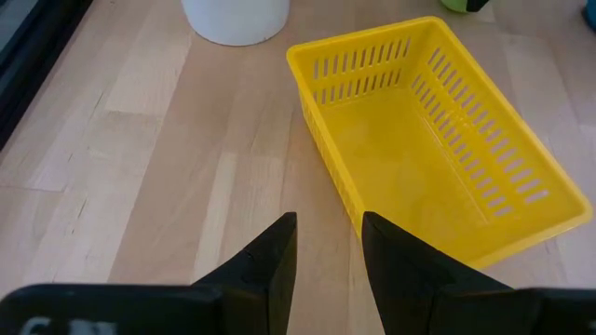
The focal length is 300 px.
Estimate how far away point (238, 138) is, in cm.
22.1
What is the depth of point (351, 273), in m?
0.185
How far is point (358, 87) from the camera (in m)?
0.229
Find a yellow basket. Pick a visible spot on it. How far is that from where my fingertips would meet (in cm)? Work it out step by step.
Where the fingertips would meet: pixel (328, 223), depth ~ 11.0 cm
Yellow basket: pixel (440, 162), depth ~ 22.0 cm
Ahead = object depth - fingertip depth = 22.0 - 11.0 = 11.0 cm
Right of the fingertips ~ 9.2 cm
Down from the fingertips ~ -2.5 cm
Total distance = sqrt(ahead**2 + right**2 + down**2) = sqrt(11.0**2 + 9.2**2 + (-2.5)**2) = 14.6 cm
